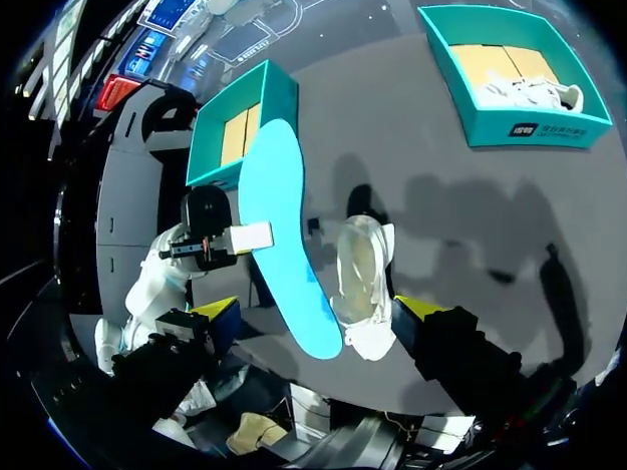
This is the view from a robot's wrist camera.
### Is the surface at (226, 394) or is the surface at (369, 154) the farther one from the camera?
the surface at (226, 394)

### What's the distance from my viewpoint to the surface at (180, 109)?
2.072 m

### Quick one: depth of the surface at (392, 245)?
0.392 m

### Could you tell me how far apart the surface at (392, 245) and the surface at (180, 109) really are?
3.077 m

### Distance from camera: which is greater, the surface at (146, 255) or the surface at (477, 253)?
the surface at (146, 255)

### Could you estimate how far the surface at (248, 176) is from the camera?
0.213 m

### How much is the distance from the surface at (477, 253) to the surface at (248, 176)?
0.391 m

